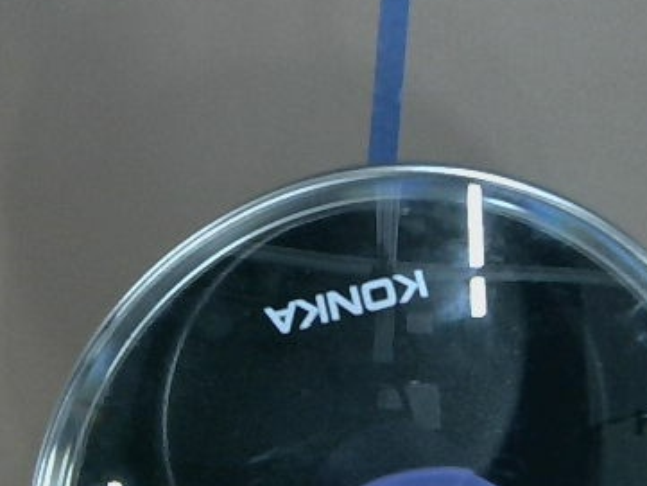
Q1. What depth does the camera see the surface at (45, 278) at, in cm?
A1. 29 centimetres

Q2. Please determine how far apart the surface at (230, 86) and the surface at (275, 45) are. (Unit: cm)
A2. 2 centimetres

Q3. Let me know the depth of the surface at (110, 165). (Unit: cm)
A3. 28 centimetres

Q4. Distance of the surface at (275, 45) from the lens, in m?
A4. 0.28 metres

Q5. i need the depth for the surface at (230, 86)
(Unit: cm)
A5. 28 centimetres

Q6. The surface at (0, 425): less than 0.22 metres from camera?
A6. no

